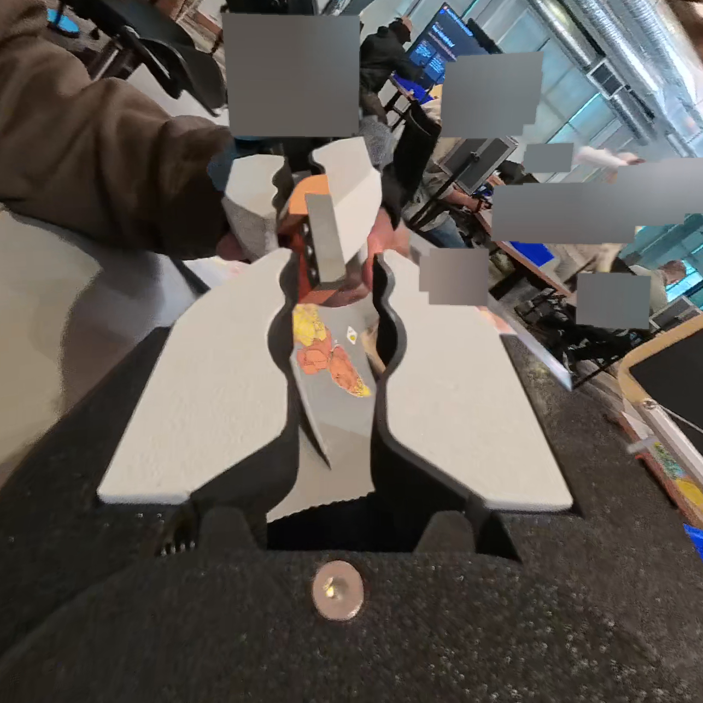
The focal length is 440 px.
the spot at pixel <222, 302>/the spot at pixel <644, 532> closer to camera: the spot at pixel <644, 532>
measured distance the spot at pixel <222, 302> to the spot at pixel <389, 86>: 536 centimetres
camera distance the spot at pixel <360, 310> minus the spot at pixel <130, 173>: 27 centimetres
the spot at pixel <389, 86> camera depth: 453 centimetres
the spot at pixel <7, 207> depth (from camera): 31 centimetres
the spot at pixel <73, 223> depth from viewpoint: 33 centimetres
